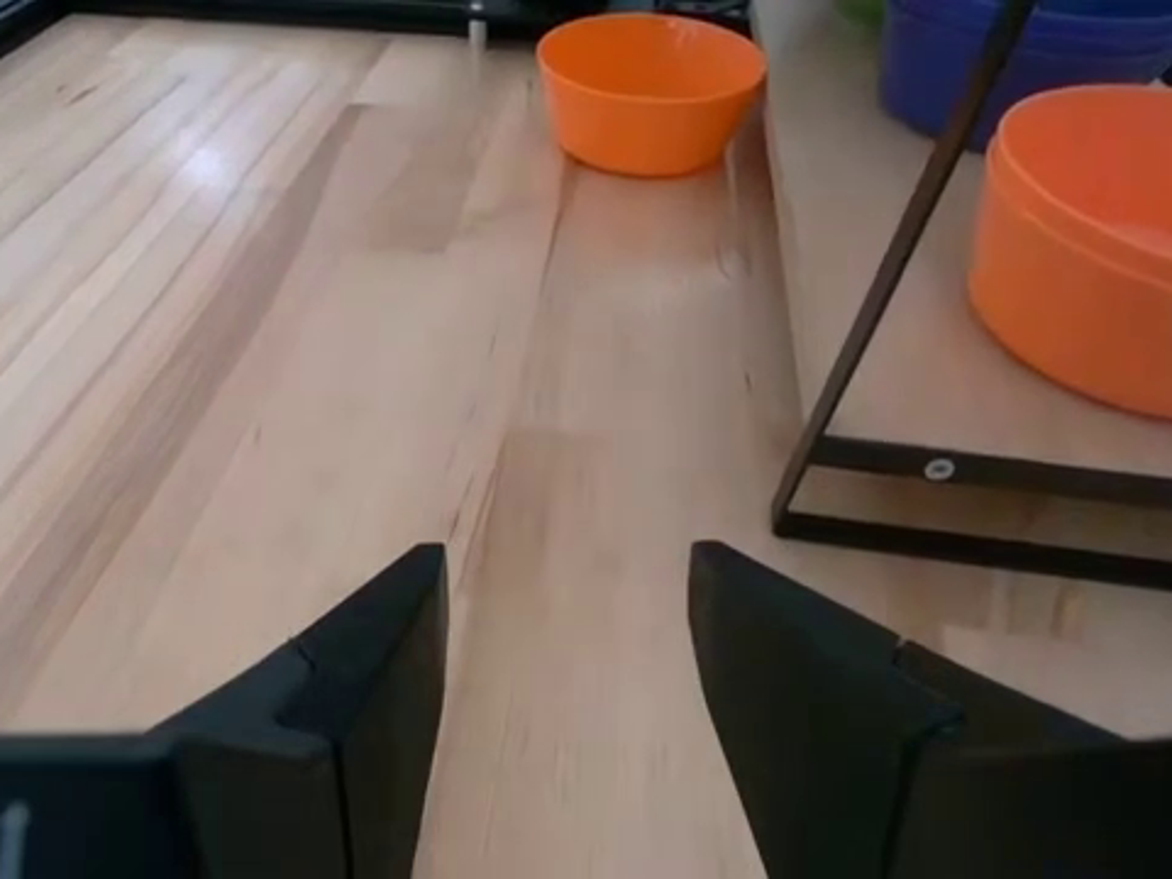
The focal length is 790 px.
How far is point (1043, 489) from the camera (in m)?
0.219
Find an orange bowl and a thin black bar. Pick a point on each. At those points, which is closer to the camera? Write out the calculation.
Orange bowl: at (650, 74), depth ≈ 45.3 cm
Thin black bar: at (1046, 560), depth ≈ 24.9 cm
Compare the depths: 24.9 < 45.3
Answer: thin black bar
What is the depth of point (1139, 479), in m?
0.213
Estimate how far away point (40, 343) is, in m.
0.316
